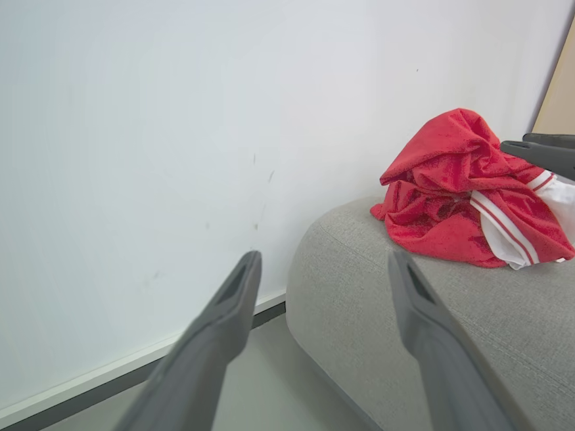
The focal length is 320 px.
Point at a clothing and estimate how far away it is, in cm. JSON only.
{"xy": [466, 212], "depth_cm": 40.0}
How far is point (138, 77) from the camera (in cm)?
37.5
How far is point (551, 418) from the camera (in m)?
0.291
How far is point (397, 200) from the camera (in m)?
0.438
